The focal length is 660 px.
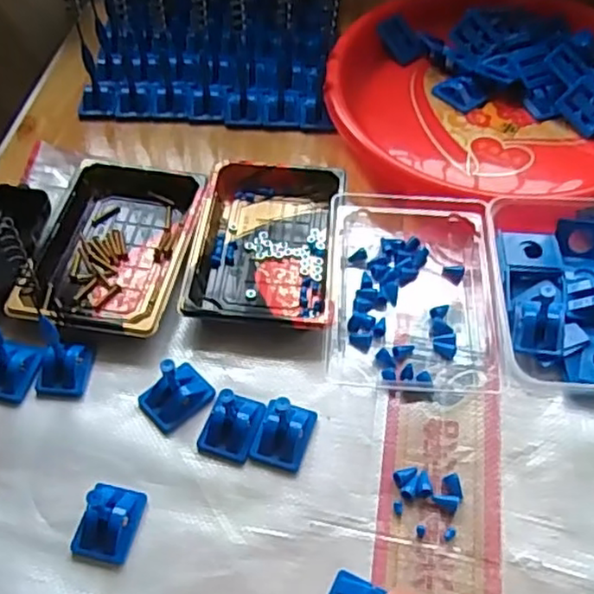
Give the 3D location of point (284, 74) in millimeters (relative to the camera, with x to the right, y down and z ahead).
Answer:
(-12, -213, 649)

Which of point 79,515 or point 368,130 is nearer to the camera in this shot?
point 79,515

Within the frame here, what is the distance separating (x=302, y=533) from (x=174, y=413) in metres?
0.115

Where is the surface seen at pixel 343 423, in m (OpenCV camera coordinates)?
(0.031, 0.085, 0.435)

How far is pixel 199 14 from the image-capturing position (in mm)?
630

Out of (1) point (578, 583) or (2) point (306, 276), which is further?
(2) point (306, 276)

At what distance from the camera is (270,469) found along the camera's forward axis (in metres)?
0.415

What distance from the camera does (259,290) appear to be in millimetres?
505

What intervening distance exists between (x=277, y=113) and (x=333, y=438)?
13.00 inches

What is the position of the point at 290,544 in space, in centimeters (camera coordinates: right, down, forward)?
(-0.4, 14.9, 38.5)

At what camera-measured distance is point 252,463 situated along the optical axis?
1.366 ft

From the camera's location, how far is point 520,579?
37.2 cm

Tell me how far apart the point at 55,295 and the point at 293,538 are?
260 millimetres

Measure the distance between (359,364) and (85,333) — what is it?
0.199 m

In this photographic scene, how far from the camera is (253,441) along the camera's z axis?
1.370 ft

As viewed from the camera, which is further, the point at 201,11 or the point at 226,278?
the point at 201,11

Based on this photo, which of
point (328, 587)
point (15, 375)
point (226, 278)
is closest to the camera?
point (328, 587)

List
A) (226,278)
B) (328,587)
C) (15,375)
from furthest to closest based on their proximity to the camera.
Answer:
(226,278)
(15,375)
(328,587)

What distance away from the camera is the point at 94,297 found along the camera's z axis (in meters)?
0.495

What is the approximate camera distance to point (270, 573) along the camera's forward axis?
0.374 meters

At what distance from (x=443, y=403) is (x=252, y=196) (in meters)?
0.238

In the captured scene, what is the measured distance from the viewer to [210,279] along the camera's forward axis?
0.507 meters

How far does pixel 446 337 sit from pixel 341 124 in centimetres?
21.8
